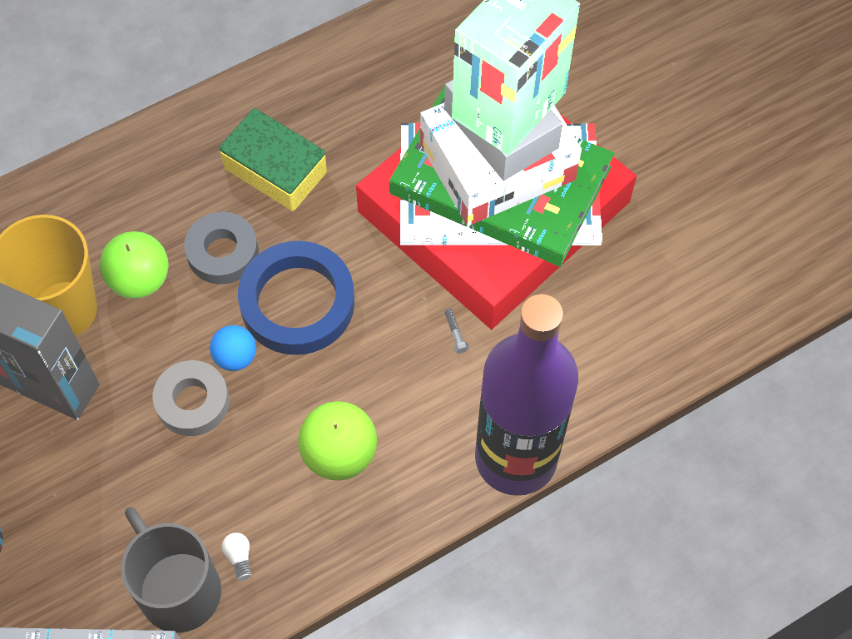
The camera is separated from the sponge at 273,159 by 1.40 m.
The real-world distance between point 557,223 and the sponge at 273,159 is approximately 0.29 m.
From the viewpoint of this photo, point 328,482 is 1.30 m away.
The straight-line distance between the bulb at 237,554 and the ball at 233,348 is 0.19 m.
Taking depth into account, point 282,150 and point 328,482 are 0.33 m apart.
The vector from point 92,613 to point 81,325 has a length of 0.27 m.
